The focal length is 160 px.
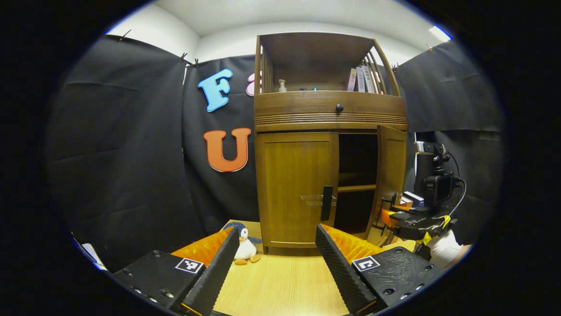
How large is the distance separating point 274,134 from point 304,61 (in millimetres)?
574

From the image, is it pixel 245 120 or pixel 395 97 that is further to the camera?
pixel 245 120

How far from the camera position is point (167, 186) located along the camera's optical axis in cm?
68.0

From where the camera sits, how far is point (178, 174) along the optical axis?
76.5 cm

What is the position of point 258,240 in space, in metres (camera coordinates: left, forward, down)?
(0.094, 0.562, 0.397)

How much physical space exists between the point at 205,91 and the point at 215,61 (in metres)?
0.299

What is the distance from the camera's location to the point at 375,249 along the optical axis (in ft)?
0.270

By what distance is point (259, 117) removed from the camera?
48.4 centimetres

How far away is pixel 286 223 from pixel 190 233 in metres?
0.697

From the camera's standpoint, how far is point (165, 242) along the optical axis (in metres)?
0.561

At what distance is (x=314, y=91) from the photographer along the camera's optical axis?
459mm

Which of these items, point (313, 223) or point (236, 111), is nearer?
point (313, 223)

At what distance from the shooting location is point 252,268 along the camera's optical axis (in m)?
0.466

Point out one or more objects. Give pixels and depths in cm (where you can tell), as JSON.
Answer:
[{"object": "plush penguin", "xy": [246, 247], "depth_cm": 51.0}, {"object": "double-door shoe cabinet", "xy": [330, 120], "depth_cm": 45.7}, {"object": "shelf", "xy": [357, 188], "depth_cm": 46.6}, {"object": "wooden counter", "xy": [281, 288]}]

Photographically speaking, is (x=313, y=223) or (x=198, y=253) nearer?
(x=198, y=253)

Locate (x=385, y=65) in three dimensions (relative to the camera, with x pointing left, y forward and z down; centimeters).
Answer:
(-42.5, 40.6, -42.8)

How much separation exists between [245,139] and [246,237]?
2.012 ft

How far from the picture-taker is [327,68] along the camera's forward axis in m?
0.736
